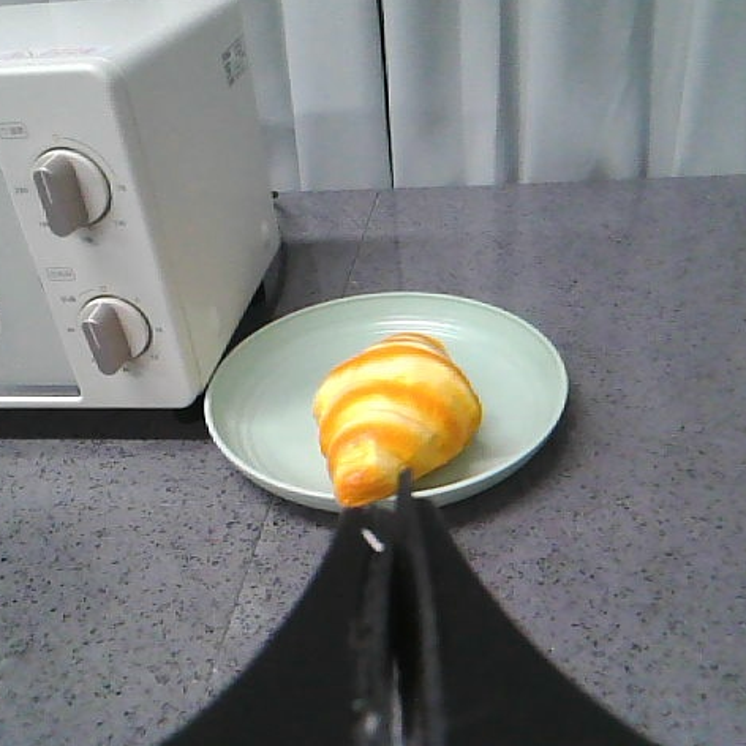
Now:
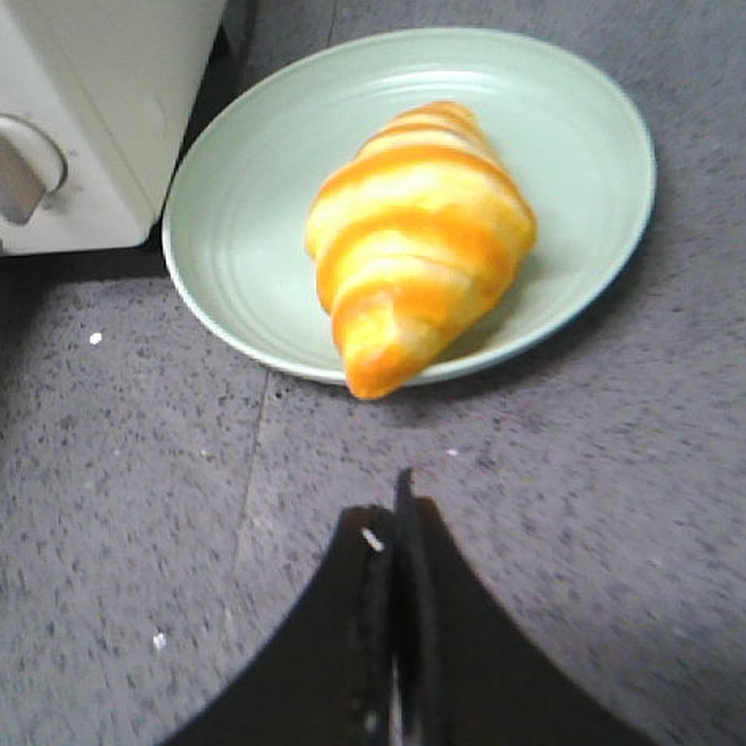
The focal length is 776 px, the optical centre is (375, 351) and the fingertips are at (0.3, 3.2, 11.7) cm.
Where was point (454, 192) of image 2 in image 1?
[424, 375]
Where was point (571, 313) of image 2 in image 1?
[503, 472]
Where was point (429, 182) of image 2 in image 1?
[407, 367]
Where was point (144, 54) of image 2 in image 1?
[216, 279]
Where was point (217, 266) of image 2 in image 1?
[239, 432]
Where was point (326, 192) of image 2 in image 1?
[333, 373]
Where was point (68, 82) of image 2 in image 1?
[171, 283]
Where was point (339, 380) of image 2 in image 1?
[327, 502]
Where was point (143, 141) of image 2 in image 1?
[204, 335]
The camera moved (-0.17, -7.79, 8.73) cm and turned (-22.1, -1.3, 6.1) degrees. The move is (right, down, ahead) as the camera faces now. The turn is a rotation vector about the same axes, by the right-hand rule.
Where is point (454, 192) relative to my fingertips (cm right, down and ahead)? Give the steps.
In image 1: (424, 375)
Lens distortion: small
Corrected for the turn = (424, 375) rotated by (22.1, 1.3, -6.1) degrees = (431, 57)
Parallax in y = 57 - 192 = -135 px
Pixels from centre = 57 - 351 = -294 px
Depth = (focal length × move down - pixels from centre × move ahead) / parallax = (776 × (-7.79) - (-294) × 8.73) / (-135) = (-6045.04 - (-2566.62)) / (-135) = -3478.42 / (-135) = 25.8 cm
Right of the camera = (x - centre x) × depth / focal length = (454 - 375) × 25.8 / 776 = 2.6 cm
Down from the camera = (y - centre y) × depth / focal length = (192 - 351) × 25.8 / 776 = -5.3 cm
From the fingertips = (right, down, depth) - fingertips = (2.6, -5.3, 25.8) - (0.3, 3.2, 11.7) = (2.3, -8.5, 14.1) cm
If I closed now, would that point be between the fingertips? no
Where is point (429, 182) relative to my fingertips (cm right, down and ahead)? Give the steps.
In image 1: (407, 367)
Lens distortion: small
Corrected for the turn = (407, 367) rotated by (22.1, 1.3, -6.1) degrees = (412, 50)
Parallax in y = 50 - 182 = -132 px
Pixels from centre = 50 - 351 = -301 px
Depth = (focal length × move down - pixels from centre × move ahead) / parallax = (776 × (-7.79) - (-301) × 8.73) / (-132) = (-6045.04 - (-2627.73)) / (-132) = -3417.31 / (-132) = 25.9 cm
Right of the camera = (x - centre x) × depth / focal length = (429 - 375) × 25.9 / 776 = 1.8 cm
Down from the camera = (y - centre y) × depth / focal length = (182 - 351) × 25.9 / 776 = -5.6 cm
From the fingertips = (right, down, depth) - fingertips = (1.8, -5.6, 25.9) - (0.3, 3.2, 11.7) = (1.5, -8.8, 14.2) cm
If I closed now, would that point be between the fingertips? no
